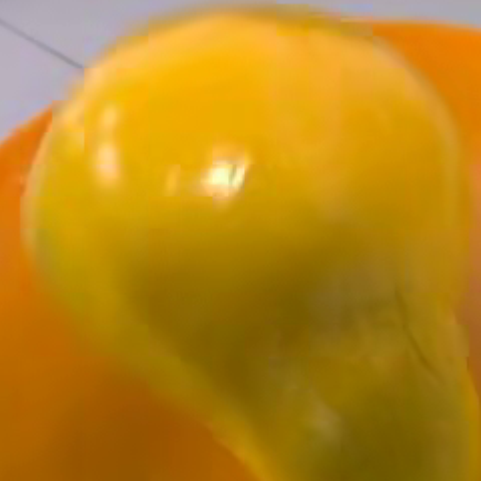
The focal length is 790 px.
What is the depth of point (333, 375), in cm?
10.6
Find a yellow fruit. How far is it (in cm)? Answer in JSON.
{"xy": [257, 259], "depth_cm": 10.6}
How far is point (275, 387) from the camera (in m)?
0.109
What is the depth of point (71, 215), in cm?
12.1
